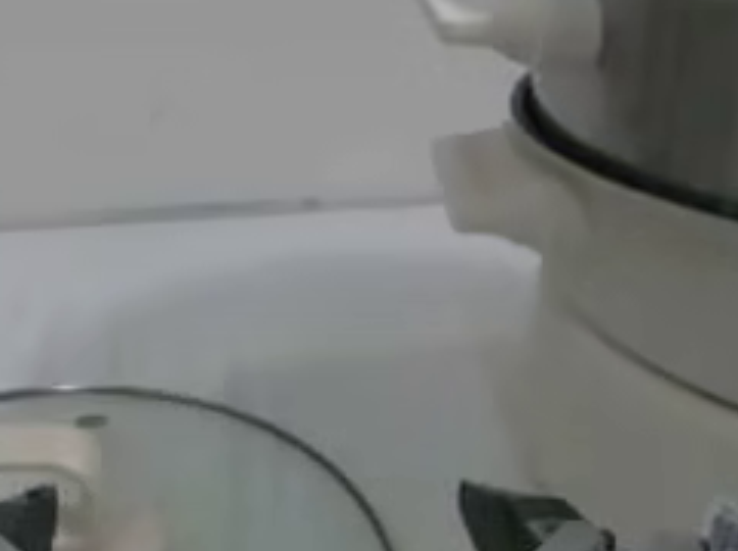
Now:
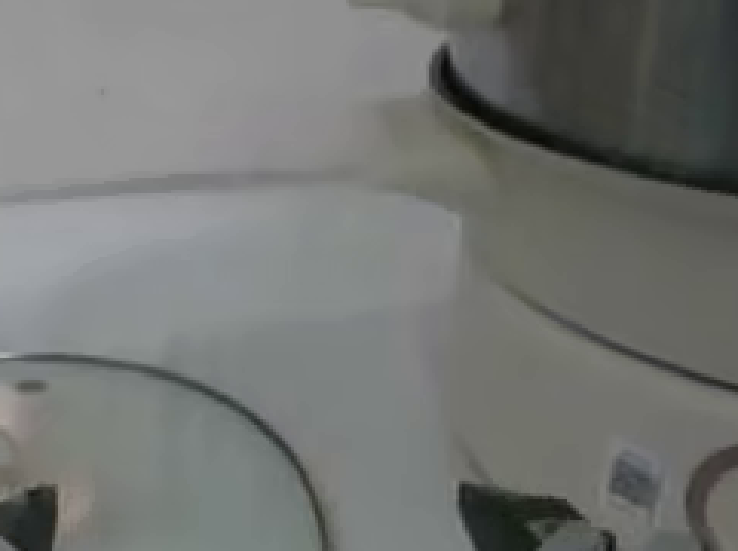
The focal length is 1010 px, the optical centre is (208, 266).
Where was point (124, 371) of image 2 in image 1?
[183, 406]
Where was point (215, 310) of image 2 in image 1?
[273, 343]
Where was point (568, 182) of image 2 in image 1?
[672, 229]
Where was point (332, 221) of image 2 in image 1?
[387, 252]
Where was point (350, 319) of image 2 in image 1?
[412, 355]
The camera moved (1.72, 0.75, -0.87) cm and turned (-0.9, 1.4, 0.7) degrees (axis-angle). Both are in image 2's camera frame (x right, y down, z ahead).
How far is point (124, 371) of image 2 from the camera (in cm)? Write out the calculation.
Same point in image 1: (183, 406)
Lens distortion: small
Without the rotation = (183, 406) rotated by (0.9, -1.4, -0.7) degrees = (160, 390)
Parallax in x = 160 − 124 = 36 px
Pixels from centre = 160 − 208 = -48 px
Depth = (focal length × move right − pixels from centre × move ahead) ÷ parallax = (1010 × 1.72 − (-48) × (-0.87)) ÷ 36 = (1737.2 − 41.76) ÷ 36 = 1695.44 ÷ 36 = 47.1 cm
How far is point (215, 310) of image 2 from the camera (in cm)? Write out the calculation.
Same point in image 1: (273, 343)
Lens distortion: small
Without the rotation = (273, 343) rotated by (0.9, -1.4, -0.7) degrees = (249, 326)
Parallax in x = 249 − 215 = 34 px
Pixels from centre = 249 − 208 = 41 px
Depth = (focal length × move right − pixels from centre × move ahead) ÷ parallax = (1010 × 1.72 − 41 × (-0.87)) ÷ 34 = (1737.2 − (-35.67)) ÷ 34 = 1772.87 ÷ 34 = 52.1 cm
